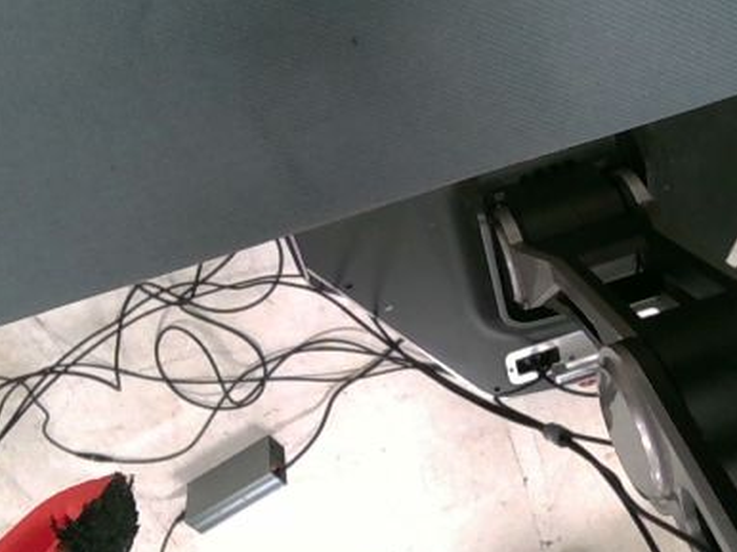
<question>gripper aperture needed for the small grey box?</question>
<answer>Probably around 0.10 metres.</answer>
<question>Measure longest side of the small grey box.</question>
<answer>I'd say 0.23 metres.</answer>
<question>Guess how far the small grey box is from the lens.</question>
<answer>1.42 metres from the camera.</answer>
